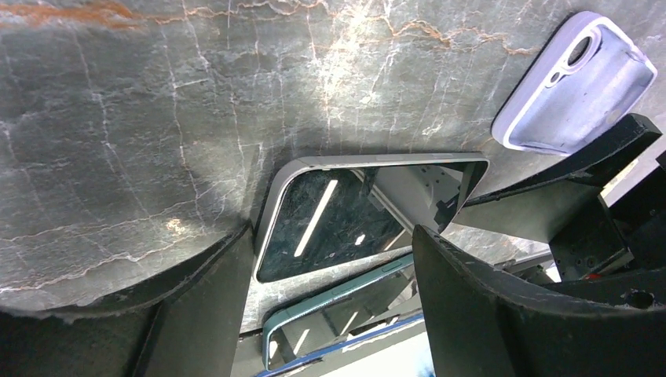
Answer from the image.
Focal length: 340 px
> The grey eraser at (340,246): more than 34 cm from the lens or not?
No grey eraser visible.
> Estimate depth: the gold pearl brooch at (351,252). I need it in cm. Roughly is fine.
Not found.
